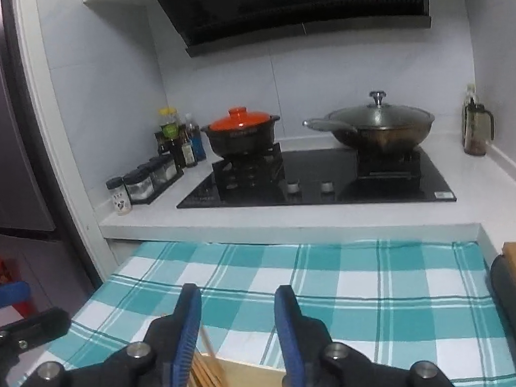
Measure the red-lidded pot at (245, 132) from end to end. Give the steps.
True size ≈ 20.3 cm
Edge pixels: (206, 135), (273, 127)
Size in pixels = √((273 − 206)² + (135 − 127)²) = 67 px
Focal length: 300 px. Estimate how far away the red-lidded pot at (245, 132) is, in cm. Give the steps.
Distance from the camera = focal length × true size / size in pixels = 300 × 20.3 / 67 = 90.9 cm
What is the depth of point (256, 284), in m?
0.586
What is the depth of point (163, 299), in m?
0.600
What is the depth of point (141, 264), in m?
0.728
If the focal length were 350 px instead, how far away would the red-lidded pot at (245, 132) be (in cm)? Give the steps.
Distance from the camera = focal length × true size / size in pixels = 350 × 20.3 / 67 = 106.0 cm
